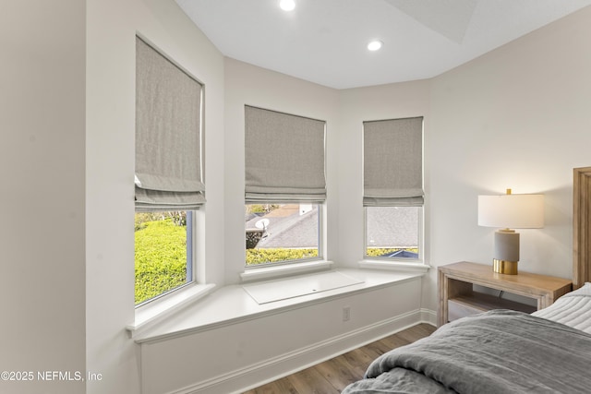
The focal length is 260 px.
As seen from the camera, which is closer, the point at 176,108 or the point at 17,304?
the point at 17,304

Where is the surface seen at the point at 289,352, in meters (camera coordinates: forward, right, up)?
(2.07, -0.05, -1.22)

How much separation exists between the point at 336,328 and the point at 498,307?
1309 millimetres

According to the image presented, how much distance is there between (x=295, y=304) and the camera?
207cm

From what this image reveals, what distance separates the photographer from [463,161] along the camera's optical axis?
2.64 meters

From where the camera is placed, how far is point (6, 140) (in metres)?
1.05

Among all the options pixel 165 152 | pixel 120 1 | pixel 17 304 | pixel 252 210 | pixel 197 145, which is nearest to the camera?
pixel 17 304

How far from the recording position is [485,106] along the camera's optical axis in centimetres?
248

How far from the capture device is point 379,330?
8.50 ft

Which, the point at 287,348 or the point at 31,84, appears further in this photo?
the point at 287,348

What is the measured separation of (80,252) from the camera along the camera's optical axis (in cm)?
115

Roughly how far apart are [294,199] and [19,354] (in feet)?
7.06

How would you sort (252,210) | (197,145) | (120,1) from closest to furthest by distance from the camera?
(120,1)
(197,145)
(252,210)

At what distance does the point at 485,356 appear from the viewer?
86cm

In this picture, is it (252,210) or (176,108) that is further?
(252,210)

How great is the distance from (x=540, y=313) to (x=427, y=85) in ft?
7.89

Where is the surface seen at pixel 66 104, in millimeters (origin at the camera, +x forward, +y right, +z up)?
(1126, -981, 395)

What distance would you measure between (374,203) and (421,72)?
1.47 m

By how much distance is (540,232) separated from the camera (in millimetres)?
2104

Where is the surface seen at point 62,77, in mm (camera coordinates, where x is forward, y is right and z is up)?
(1120, -991, 506)

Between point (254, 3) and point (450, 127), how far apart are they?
2.21 metres

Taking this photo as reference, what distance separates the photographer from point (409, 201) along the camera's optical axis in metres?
2.96

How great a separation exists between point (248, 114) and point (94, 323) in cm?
202
